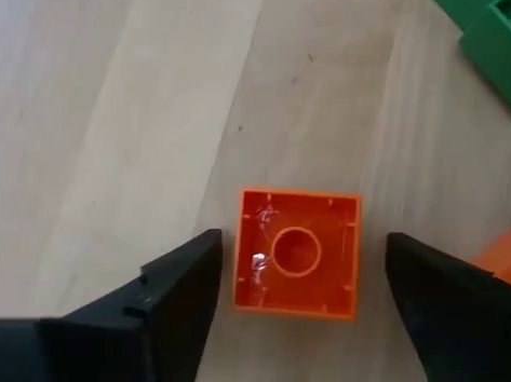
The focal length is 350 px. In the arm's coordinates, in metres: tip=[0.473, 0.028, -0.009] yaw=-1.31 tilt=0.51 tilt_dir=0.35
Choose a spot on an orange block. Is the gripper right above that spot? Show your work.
Orange block: at (298, 254)
Where the gripper would land: (308, 251)
Error right in the picture ≈ -0.003 m
Error up in the picture ≈ -0.001 m
Picture right, in the arm's axes = (cos(yaw), sin(yaw)) = (cos(-1.31), sin(-1.31)) = (0.258, -0.966)
Picture up, in the arm's axes = (-sin(yaw), cos(yaw)) = (0.966, 0.258)
Move = error right * picture right + error up * picture up = -0.003 * (0.258, -0.966) + (-0.001) * (0.966, 0.258) = (-0.002, 0.003) m
New position = tip + move = (0.473, 0.028) + (-0.002, 0.003) = (0.471, 0.031) m
Length of the move = sqrt((-0.002)^2 + 0.003^2) = 0.004 m
Lined up (within 0.02 m)? 0.004 < 0.02, so yes
